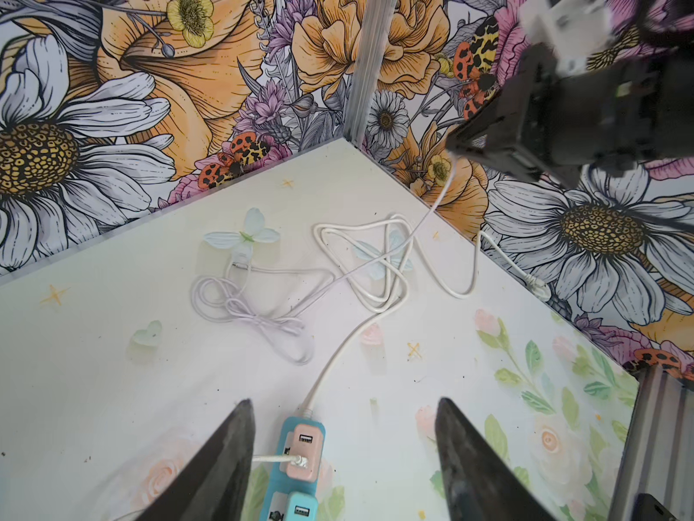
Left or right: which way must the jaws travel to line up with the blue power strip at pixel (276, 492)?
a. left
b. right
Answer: a. left
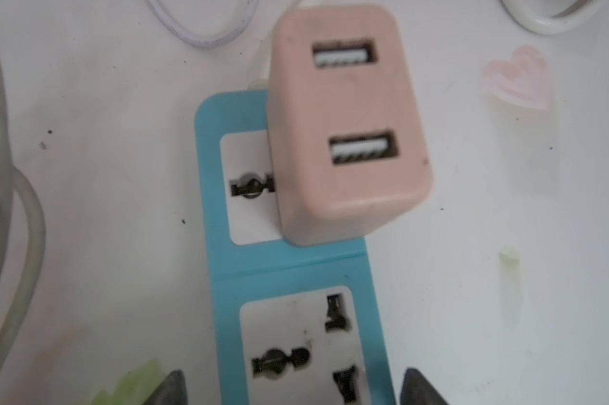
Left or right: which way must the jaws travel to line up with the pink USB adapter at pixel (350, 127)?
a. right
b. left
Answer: a. right
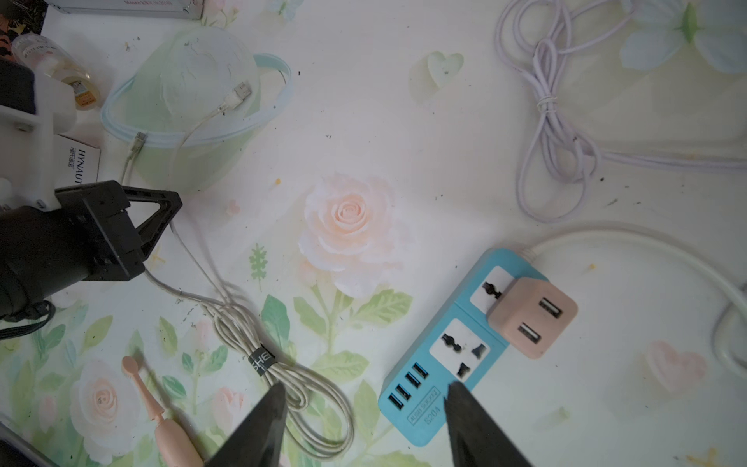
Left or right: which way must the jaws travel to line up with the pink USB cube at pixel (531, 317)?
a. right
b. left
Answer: a. right
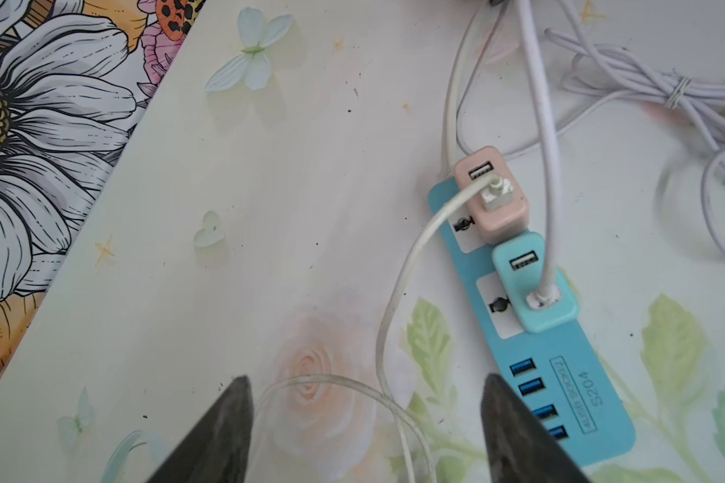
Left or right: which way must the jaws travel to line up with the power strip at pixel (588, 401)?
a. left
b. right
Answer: b. right
